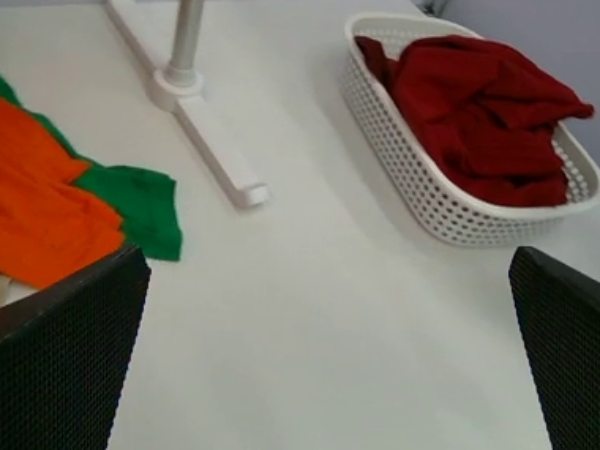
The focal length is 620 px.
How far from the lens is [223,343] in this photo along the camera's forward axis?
51.2 centimetres

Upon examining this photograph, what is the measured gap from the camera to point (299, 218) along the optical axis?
0.629m

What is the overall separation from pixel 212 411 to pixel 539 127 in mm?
465

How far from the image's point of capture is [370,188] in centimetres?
68.9

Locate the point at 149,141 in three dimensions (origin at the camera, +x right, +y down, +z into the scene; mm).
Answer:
(-154, -87, 639)

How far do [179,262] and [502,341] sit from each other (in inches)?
12.51

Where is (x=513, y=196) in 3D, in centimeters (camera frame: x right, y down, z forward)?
(22.2, -2.9, 62.5)

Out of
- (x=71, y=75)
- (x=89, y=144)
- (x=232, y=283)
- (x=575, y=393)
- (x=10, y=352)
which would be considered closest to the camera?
(x=10, y=352)

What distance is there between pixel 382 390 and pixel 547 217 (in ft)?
0.829

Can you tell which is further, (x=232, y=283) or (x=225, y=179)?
(x=225, y=179)

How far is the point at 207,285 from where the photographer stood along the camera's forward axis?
1.788 feet

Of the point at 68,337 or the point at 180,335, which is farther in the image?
the point at 180,335

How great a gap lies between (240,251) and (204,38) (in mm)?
344

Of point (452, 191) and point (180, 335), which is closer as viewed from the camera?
point (180, 335)

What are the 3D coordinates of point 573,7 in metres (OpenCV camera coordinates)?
(0.421, -0.334, 0.898)

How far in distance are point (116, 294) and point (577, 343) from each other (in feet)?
0.303

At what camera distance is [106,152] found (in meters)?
0.612

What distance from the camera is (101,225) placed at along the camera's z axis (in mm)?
536

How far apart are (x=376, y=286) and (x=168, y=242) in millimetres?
201

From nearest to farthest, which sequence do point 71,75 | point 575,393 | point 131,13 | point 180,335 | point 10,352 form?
point 10,352 < point 575,393 < point 180,335 < point 71,75 < point 131,13

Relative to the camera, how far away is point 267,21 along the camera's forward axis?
86.1 centimetres

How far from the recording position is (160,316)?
51.3 centimetres

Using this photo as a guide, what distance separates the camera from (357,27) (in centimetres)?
76.3
